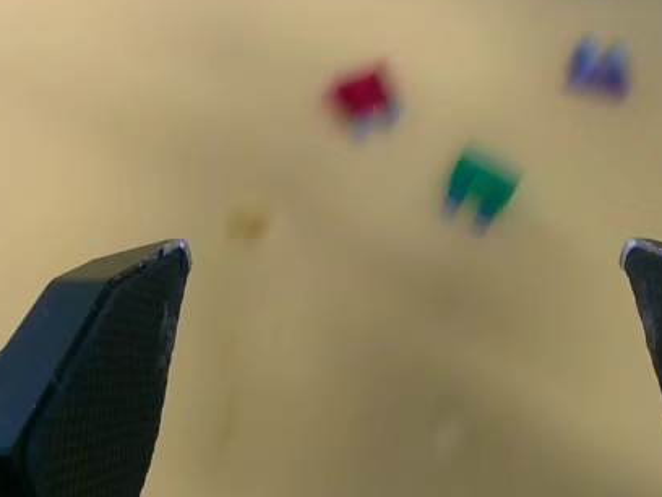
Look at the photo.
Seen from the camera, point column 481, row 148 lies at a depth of 7.4 inches.
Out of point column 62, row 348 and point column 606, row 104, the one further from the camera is point column 606, row 104.
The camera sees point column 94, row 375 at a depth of 2.7 inches.
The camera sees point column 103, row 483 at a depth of 2.8 inches.
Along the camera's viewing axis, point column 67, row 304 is 2.8 inches out.
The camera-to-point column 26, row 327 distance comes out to 2.7 inches.
